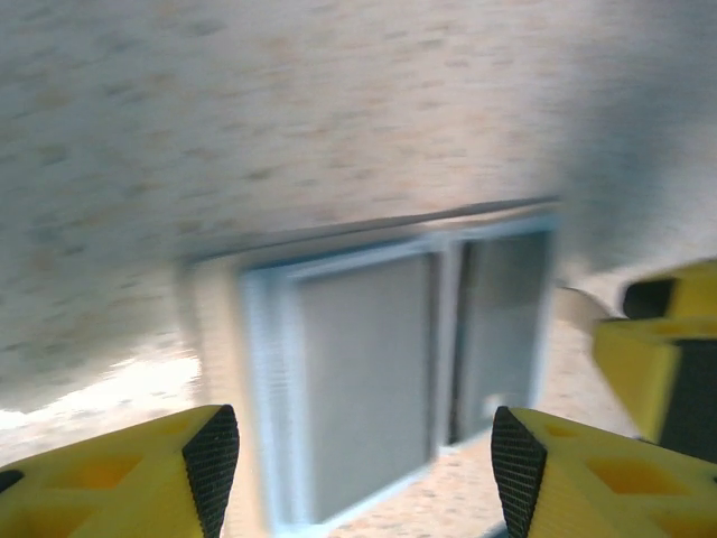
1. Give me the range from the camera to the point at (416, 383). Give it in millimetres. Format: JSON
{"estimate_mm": 170}
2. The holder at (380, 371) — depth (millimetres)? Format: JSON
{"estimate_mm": 158}
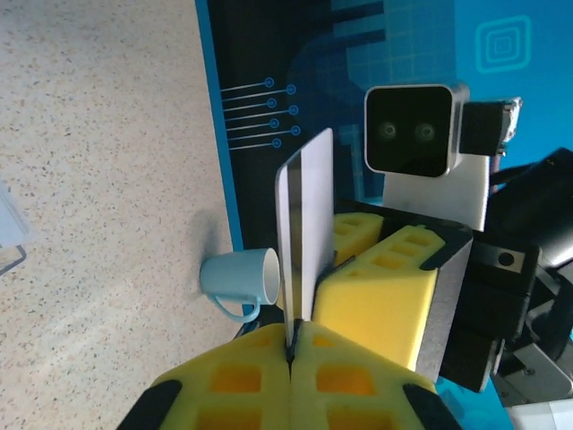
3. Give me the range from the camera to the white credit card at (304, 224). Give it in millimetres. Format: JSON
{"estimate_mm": 85}
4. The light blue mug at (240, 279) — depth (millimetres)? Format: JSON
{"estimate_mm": 492}
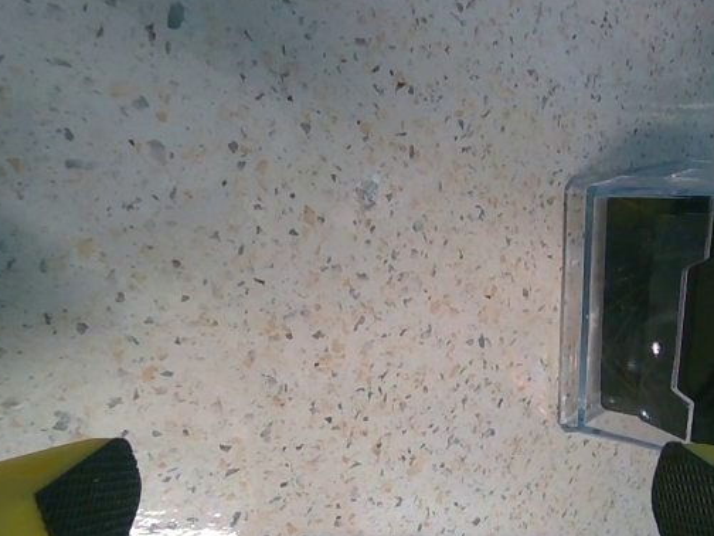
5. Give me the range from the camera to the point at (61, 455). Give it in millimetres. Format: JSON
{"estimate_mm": 84}
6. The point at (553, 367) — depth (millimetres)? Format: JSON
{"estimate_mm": 220}
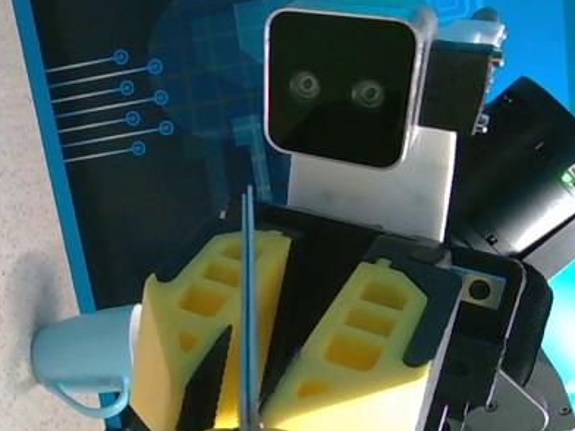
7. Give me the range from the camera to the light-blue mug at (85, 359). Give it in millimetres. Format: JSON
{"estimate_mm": 509}
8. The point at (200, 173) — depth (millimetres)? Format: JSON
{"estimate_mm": 709}
